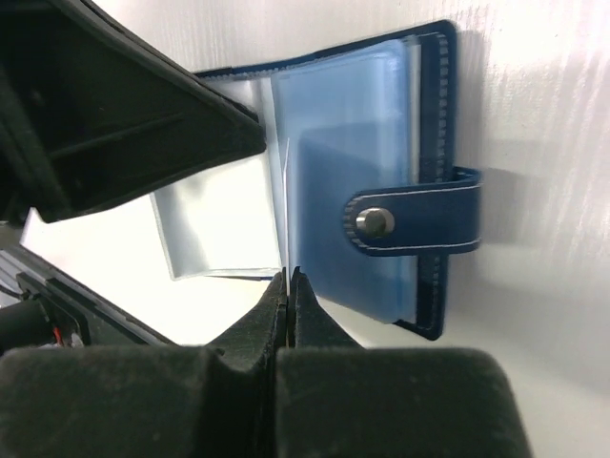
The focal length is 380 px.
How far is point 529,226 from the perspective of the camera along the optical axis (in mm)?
121

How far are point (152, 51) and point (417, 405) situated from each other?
0.477 ft

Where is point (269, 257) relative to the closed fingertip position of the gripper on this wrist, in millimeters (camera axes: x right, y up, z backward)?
(-12, 7, -27)

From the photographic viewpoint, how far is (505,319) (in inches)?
5.27

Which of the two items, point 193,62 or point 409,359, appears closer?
point 409,359

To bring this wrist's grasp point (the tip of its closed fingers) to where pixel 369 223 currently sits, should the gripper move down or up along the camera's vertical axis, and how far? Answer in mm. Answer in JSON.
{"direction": "up", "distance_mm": 22}

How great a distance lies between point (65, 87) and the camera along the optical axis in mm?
118

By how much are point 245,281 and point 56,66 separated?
139 mm

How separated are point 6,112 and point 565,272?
17.6cm

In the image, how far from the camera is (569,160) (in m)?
0.110

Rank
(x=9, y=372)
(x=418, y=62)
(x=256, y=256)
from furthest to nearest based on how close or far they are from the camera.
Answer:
(x=256, y=256)
(x=418, y=62)
(x=9, y=372)

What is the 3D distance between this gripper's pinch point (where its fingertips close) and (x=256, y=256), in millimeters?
37

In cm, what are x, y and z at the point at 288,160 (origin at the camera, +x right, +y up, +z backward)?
(-0.8, 2.8, -15.2)

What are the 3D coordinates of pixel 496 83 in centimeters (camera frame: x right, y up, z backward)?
(5.9, 4.6, -11.6)

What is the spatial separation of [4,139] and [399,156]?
0.389ft

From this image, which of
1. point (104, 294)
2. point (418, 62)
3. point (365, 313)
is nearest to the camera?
point (418, 62)

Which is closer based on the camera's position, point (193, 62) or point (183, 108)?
point (183, 108)

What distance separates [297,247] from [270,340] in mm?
72

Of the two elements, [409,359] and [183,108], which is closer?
[409,359]

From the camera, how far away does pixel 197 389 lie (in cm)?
3.4

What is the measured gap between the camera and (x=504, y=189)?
0.123 m

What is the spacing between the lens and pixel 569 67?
10.4cm

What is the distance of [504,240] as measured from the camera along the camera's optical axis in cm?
12.7

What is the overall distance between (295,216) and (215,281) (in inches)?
4.33

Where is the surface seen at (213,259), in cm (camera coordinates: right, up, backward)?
(-4.9, -1.4, -19.3)

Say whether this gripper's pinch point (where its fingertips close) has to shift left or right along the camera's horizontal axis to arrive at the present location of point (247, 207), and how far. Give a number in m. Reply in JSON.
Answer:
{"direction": "left", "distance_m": 0.022}

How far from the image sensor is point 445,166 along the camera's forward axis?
11.4cm
